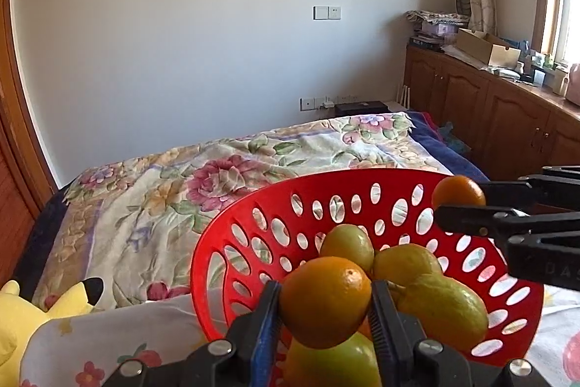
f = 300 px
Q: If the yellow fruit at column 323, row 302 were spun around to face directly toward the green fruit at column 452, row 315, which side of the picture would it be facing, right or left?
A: right
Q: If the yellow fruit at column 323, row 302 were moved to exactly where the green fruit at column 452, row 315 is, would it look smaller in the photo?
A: yes
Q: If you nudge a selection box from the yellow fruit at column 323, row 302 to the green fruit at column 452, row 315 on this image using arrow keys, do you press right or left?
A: right
